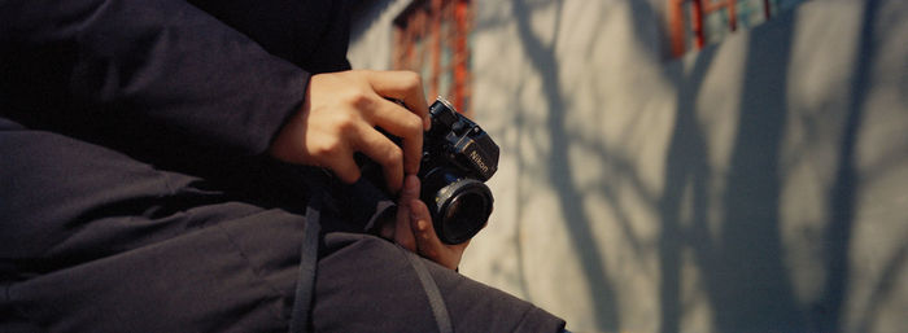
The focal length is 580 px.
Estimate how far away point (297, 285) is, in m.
0.328
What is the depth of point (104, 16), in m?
0.318
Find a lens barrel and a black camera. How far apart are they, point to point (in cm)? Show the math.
Lens barrel: at (457, 206), depth: about 48.8 cm
Black camera: at (452, 172), depth: about 50.1 cm
Gap in the image plane: about 2.9 cm
Depth gap = 50.1 - 48.8 = 1.3 cm
Straight-line distance = sqrt(gap in the image plane^2 + depth gap^2) = sqrt(2.9^2 + 1.3^2) = 3.2 cm
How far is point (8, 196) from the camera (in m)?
0.307
